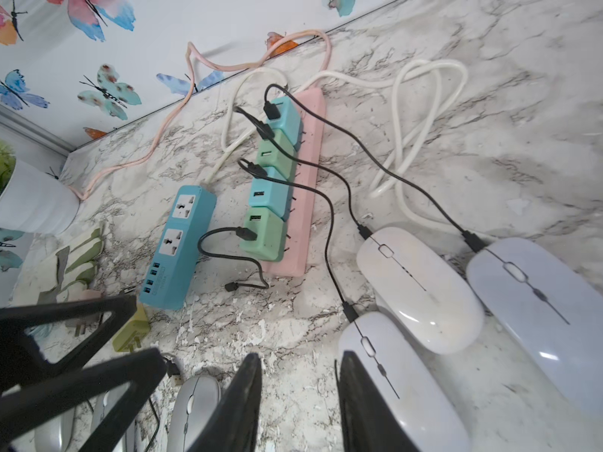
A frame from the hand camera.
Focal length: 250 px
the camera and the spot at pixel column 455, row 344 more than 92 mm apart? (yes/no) Yes.
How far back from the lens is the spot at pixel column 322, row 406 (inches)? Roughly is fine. It's about 9 in away.
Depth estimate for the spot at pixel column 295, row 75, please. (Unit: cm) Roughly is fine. That's 40 cm.
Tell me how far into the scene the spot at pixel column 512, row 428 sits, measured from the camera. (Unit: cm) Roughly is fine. Approximately 18 cm.
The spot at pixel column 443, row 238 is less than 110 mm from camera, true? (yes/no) No.
